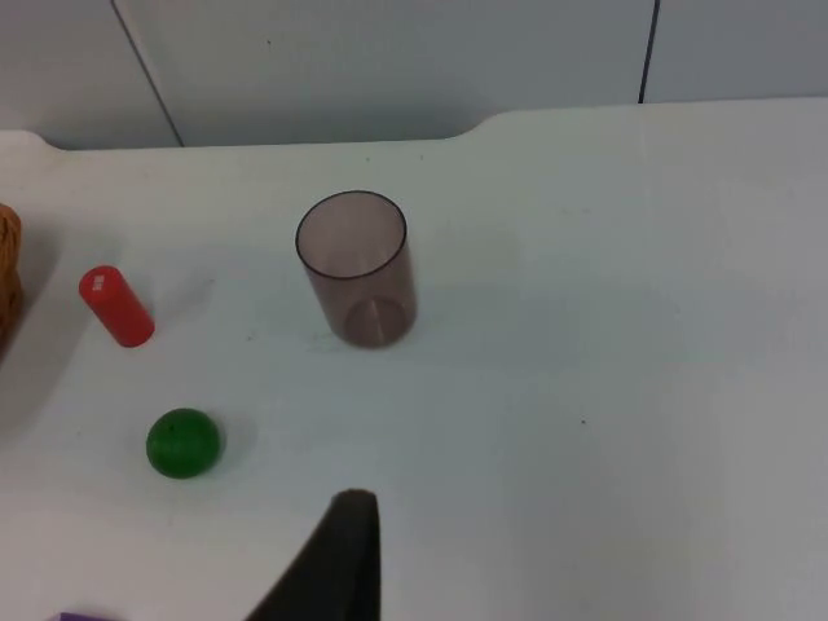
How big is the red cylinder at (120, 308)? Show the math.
True size ≈ 6.6 cm
Edge pixels: (90, 270), (145, 341)
Apparent size = √((145 - 90)² + (341 - 270)²) = 90 px
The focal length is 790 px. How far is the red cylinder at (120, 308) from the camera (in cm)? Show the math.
Depth = focal length · true size / apparent size = 790 · 6.6 / 90 = 57.9 cm
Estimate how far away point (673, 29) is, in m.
0.60
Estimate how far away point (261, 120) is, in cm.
70.4
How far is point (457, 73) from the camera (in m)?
0.65
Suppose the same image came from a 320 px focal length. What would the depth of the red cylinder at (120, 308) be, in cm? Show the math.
Depth = focal length · true size / apparent size = 320 · 6.6 / 90 = 23.5 cm
